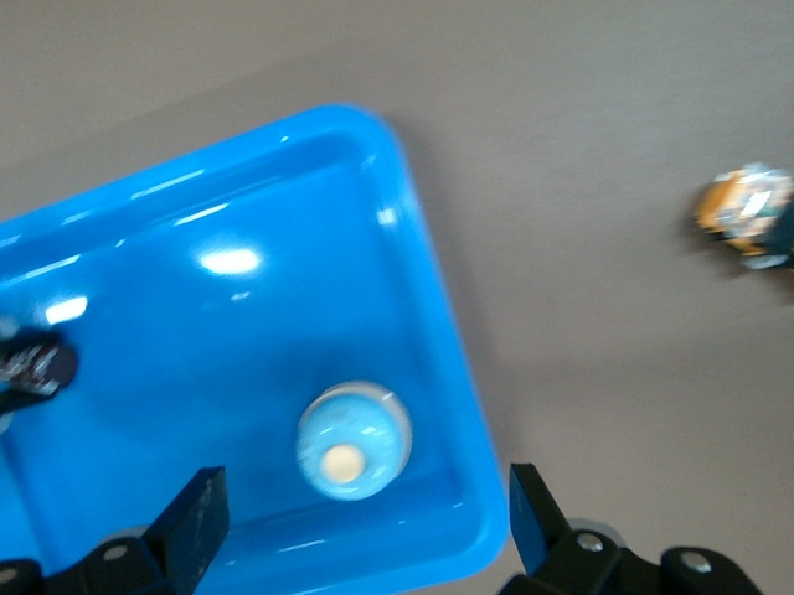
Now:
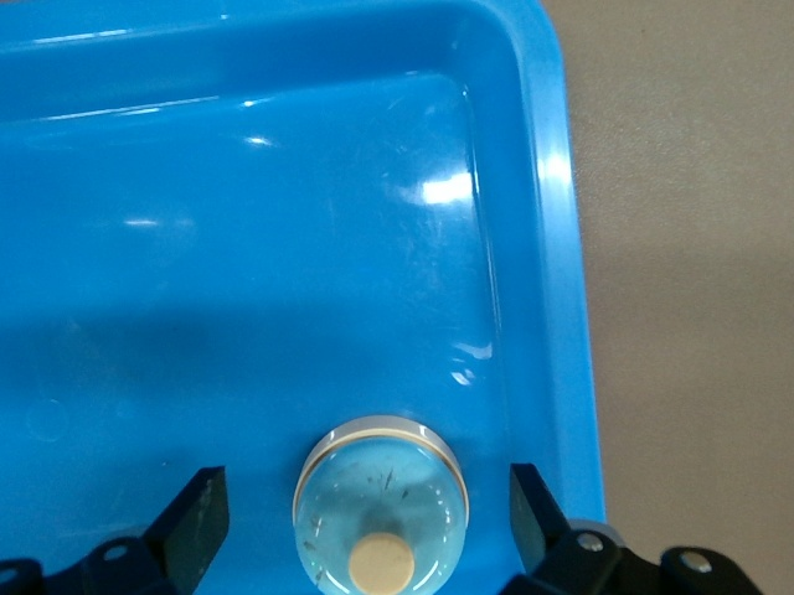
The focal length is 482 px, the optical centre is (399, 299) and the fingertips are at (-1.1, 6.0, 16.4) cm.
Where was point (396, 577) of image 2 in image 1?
[351, 470]
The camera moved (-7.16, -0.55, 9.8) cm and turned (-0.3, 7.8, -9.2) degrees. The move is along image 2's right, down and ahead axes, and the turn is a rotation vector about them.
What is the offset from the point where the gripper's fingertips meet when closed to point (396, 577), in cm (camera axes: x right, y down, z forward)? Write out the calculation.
Match in image 1: (351, 470)
Lens distortion: small
With the camera's turn undone = (351, 470) rotated by (0.3, -7.8, 9.2) degrees = (256, 456)
Shift in x = 256 − 396 = -140 px
Pixels from centre = 256 − 399 = -143 px
Depth = (focal length × move right − pixels from centre × move ahead) ÷ shift = (482 × (-7.16) − (-143) × 9.8) ÷ (-140) = (-3451.12 − (-1401.4)) ÷ (-140) = -2049.72 ÷ (-140) = 14.6 cm
Right of the camera = (x − centre x) × depth ÷ focal length = (396 − 399) × 14.6 ÷ 482 = -0.1 cm
Down from the camera = (y − centre y) × depth ÷ focal length = (577 − 299) × 14.6 ÷ 482 = 8.4 cm
Offset = (right, down, depth) − fingertips = (-0.1, 8.4, 14.6) − (-1.1, 6.0, 16.4) = (1.0, 2.4, -1.8) cm
Between the fingers? no
